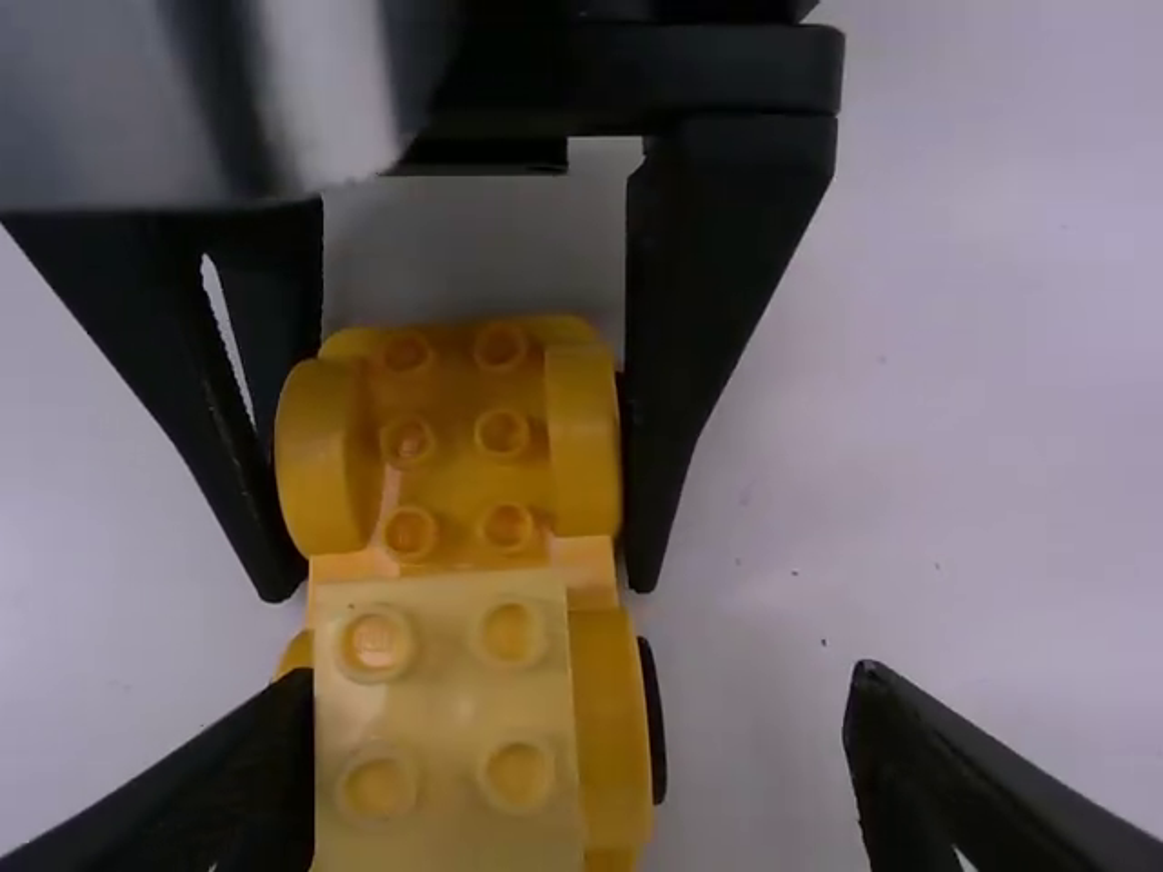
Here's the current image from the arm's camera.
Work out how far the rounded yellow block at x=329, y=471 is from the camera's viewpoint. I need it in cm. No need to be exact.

10 centimeters

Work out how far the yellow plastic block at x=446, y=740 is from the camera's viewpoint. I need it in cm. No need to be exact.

9 centimeters

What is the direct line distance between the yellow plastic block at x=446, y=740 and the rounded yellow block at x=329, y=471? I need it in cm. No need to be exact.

4 centimeters

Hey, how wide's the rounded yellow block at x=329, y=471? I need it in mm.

15 millimeters

